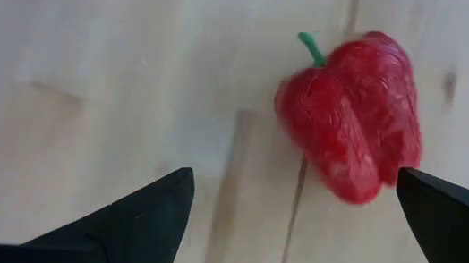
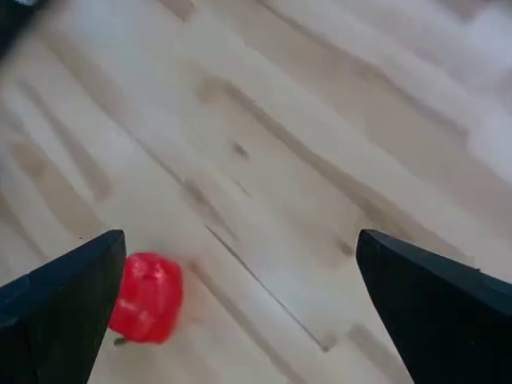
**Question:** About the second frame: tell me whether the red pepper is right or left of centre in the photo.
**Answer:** left

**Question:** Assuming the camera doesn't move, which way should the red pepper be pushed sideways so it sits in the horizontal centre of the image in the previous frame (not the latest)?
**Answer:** left

